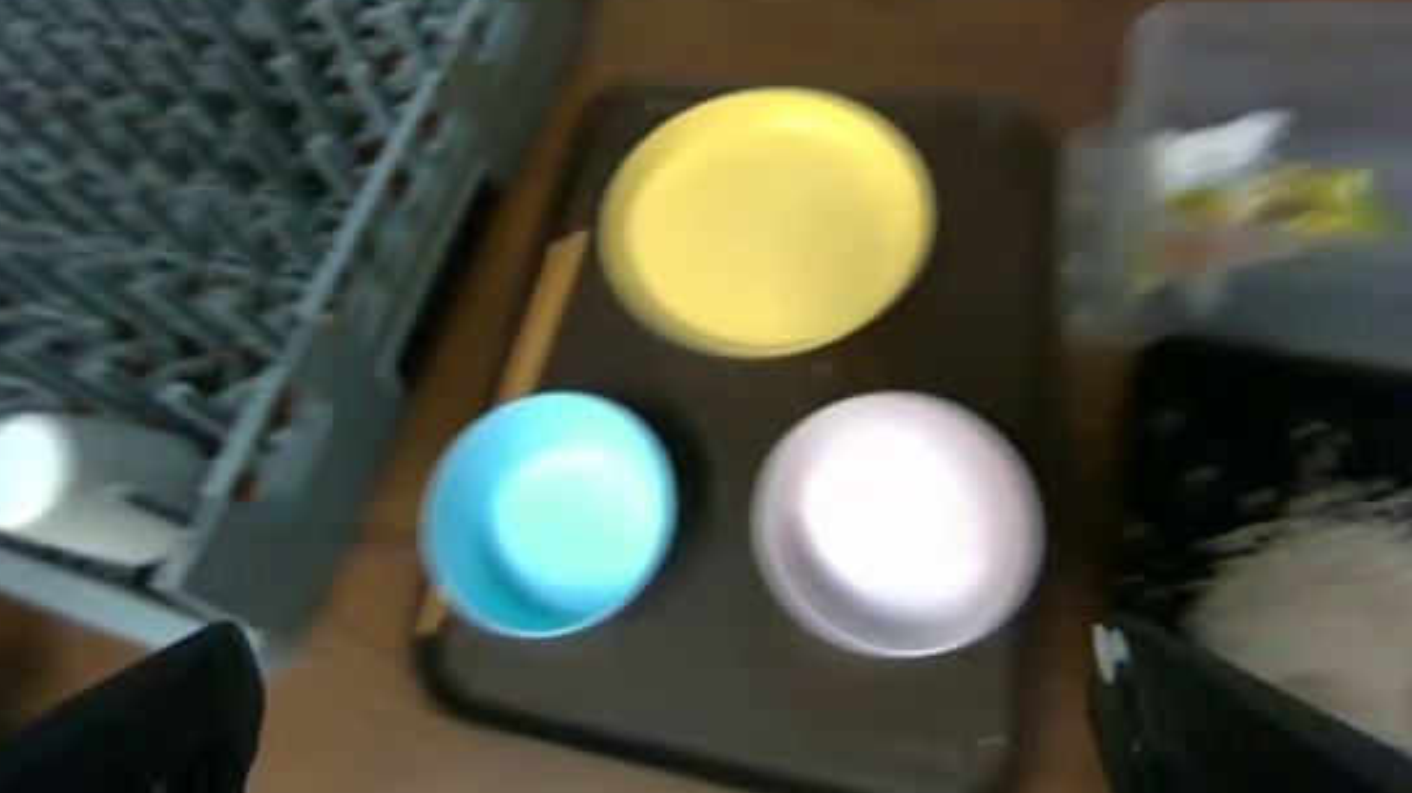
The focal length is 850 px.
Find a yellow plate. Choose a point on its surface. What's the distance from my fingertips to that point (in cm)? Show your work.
Where the fingertips would meet: pixel (656, 693), depth ≈ 9.5 cm
Yellow plate: pixel (765, 201), depth ≈ 51.0 cm
Forward = object depth − fingertip depth = 51.0 − 9.5 = 41.5 cm
Right of the fingertips ≈ 6.5 cm
Down from the fingertips ≈ -14.5 cm
Total distance = √(forward² + right² + down²) = √(41.5² + 6.5² + (-14.5)²) = 44.4 cm
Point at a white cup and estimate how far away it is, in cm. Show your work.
Position in the image: (74, 482)
Opposite edges: (62, 550), (94, 418)
Apparent span = √((94 − 62)² + (550 − 418)²) = 136 px
Physical span ≈ 6.5 cm
Depth = focal length × physical span ÷ apparent span = 850 × 6.5 ÷ 136 = 40.6 cm
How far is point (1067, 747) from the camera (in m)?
0.366
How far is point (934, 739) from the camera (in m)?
0.374
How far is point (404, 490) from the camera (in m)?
0.469
